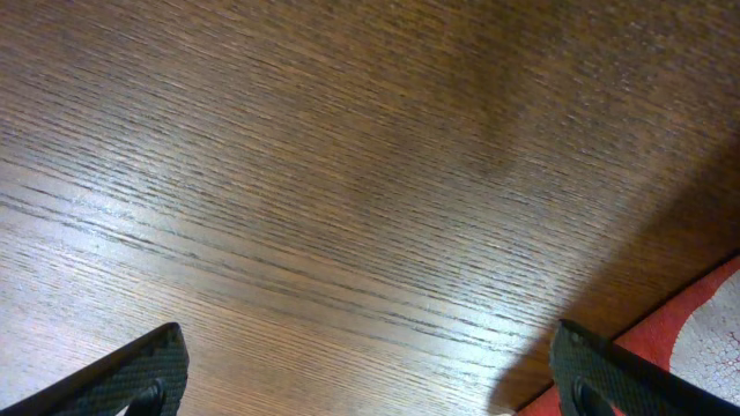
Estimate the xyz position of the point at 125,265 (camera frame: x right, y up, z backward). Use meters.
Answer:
(-0.095, -0.022, -0.143)

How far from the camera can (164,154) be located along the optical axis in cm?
12.1

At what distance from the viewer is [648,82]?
0.100 meters

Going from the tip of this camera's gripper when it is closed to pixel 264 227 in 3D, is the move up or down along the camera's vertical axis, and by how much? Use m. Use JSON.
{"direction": "up", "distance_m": 0.028}

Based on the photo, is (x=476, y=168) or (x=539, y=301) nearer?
(x=476, y=168)

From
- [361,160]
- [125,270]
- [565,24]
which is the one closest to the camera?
[565,24]

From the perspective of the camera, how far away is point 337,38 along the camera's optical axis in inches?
3.99

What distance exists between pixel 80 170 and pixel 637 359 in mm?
165

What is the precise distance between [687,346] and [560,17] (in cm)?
11.8

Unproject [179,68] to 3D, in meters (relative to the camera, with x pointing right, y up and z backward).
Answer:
(-0.056, 0.041, -0.108)

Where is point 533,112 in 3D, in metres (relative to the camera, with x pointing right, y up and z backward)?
(0.046, 0.027, -0.106)

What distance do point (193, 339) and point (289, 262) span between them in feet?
0.205

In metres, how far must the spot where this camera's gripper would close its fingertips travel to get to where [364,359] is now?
0.067

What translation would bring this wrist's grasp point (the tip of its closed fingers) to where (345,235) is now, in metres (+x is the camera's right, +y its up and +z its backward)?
(-0.008, 0.025, -0.034)

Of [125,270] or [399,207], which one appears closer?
[399,207]

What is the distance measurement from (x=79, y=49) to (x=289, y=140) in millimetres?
66

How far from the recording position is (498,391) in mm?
157

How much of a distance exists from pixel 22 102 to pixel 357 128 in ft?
0.349

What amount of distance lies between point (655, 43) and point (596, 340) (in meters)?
0.077

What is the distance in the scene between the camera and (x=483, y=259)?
0.423 feet

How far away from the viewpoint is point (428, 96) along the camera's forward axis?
0.348 feet

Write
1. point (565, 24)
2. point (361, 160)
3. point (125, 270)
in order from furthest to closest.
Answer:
1. point (125, 270)
2. point (361, 160)
3. point (565, 24)

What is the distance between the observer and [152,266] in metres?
0.142

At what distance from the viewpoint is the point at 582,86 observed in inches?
3.99

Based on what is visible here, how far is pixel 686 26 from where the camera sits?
0.093 meters

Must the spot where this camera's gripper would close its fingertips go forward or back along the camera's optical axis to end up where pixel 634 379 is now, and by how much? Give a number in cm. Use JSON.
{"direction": "back", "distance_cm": 2.9}

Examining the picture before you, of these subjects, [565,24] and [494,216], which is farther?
[494,216]
